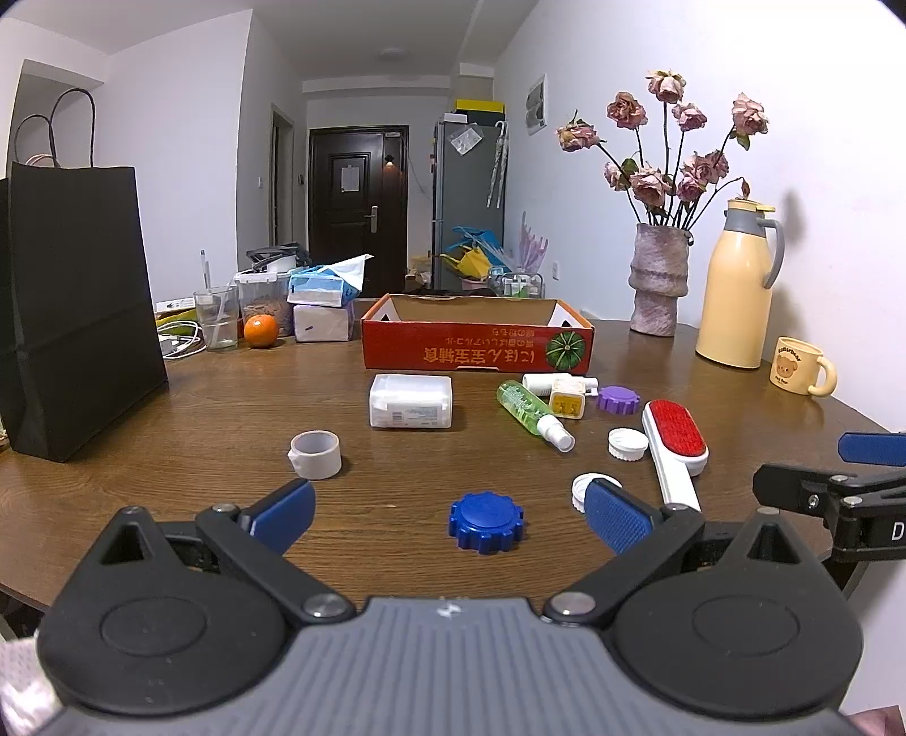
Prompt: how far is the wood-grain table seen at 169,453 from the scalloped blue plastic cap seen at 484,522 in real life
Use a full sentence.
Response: The segment joining the scalloped blue plastic cap seen at 484,522 and the wood-grain table seen at 169,453 has a length of 12.7 in.

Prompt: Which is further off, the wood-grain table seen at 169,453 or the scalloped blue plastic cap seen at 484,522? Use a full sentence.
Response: Checking the wood-grain table seen at 169,453 against the scalloped blue plastic cap seen at 484,522, the farther from the camera turns out to be the wood-grain table.

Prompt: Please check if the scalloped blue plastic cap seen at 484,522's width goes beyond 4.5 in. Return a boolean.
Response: false

